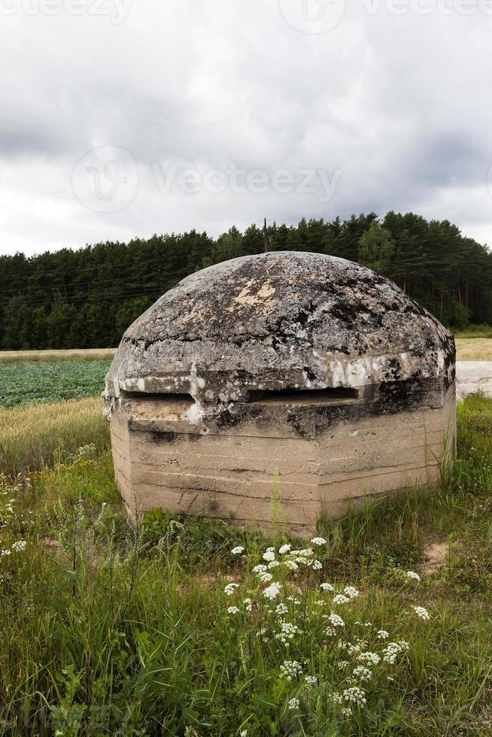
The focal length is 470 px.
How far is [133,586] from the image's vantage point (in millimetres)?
2021

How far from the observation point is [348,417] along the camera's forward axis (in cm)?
347

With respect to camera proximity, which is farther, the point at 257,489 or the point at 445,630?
the point at 257,489

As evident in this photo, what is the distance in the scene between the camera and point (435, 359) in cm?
383

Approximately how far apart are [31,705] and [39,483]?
12.2ft

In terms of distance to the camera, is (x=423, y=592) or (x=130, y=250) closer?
(x=423, y=592)

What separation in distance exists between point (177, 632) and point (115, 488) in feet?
9.03

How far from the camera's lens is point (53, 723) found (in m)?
1.43

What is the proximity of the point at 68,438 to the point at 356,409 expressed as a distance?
4.84 m

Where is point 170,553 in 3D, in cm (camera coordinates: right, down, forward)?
(-54, 132, 338)

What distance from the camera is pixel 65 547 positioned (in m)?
2.09

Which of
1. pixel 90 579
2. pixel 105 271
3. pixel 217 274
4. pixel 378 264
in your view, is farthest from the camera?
pixel 105 271

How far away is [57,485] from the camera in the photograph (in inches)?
189

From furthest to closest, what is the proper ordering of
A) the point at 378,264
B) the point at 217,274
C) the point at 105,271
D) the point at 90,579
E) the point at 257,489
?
the point at 105,271 → the point at 378,264 → the point at 217,274 → the point at 257,489 → the point at 90,579

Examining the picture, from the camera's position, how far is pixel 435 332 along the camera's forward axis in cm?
409

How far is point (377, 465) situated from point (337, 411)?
58cm

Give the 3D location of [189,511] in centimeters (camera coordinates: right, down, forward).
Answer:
(-44, 113, 372)

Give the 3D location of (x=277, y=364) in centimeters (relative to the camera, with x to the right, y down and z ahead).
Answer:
(23, -3, 343)

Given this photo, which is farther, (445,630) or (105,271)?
(105,271)

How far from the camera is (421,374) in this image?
12.2 ft

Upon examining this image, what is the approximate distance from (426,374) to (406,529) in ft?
3.89

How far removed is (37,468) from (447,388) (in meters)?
5.00

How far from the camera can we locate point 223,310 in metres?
3.77
